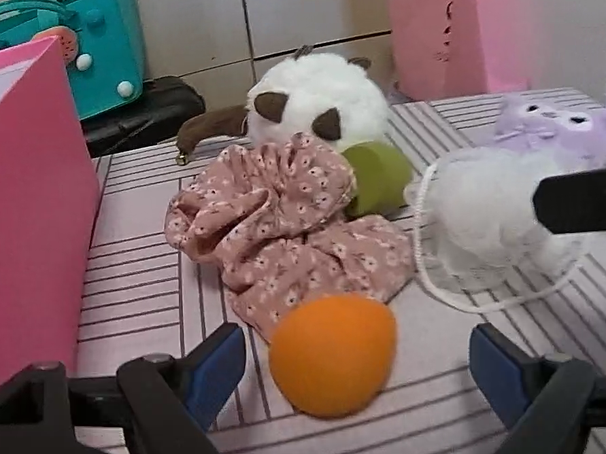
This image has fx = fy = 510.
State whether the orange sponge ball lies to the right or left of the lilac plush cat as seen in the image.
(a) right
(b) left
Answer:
(b)
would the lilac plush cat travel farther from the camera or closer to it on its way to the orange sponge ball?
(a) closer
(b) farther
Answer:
(a)
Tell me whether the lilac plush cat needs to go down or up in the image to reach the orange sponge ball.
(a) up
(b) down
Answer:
(b)
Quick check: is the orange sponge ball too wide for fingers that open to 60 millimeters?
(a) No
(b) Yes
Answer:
(a)
